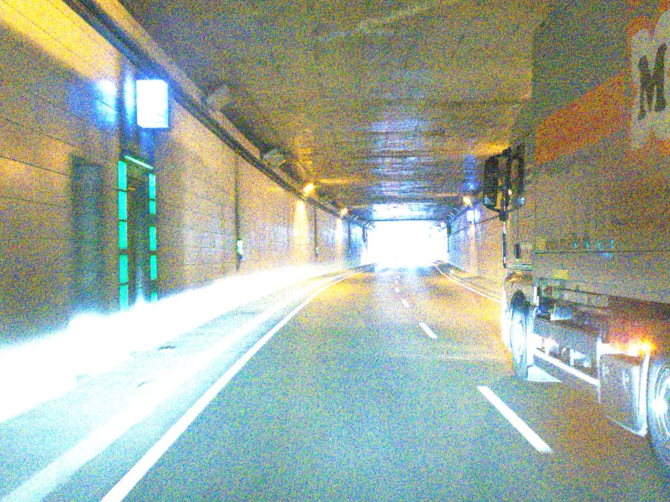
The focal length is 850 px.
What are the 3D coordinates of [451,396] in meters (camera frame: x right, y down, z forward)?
(1.24, 1.48, 9.04)

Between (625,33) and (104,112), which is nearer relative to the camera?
(625,33)

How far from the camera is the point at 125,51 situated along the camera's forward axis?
34.4 ft

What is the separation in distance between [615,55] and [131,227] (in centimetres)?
627

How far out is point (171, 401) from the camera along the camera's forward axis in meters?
8.65

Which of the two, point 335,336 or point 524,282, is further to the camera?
point 335,336

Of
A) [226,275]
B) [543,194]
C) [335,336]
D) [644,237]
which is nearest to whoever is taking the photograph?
[644,237]

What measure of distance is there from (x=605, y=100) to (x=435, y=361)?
555 centimetres

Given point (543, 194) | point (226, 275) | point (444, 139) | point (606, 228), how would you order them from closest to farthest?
point (606, 228) → point (543, 194) → point (226, 275) → point (444, 139)

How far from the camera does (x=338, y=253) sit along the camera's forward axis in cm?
6024

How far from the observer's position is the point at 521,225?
1066 centimetres

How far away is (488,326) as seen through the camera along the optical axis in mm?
17530

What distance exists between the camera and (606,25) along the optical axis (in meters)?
7.11

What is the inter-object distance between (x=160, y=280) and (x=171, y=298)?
1.87 feet

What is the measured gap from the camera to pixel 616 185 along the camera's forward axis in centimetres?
683

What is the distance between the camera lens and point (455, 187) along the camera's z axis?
44719 millimetres

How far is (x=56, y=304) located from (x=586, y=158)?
502 cm

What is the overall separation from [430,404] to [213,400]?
222cm

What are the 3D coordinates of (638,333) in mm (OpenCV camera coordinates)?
(2407, 621, 6683)

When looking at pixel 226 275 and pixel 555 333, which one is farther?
pixel 226 275

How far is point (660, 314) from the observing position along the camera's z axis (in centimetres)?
711

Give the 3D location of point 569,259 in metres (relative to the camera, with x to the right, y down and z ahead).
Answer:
(2.28, 0.08, 8.22)

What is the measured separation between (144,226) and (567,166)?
5861 mm
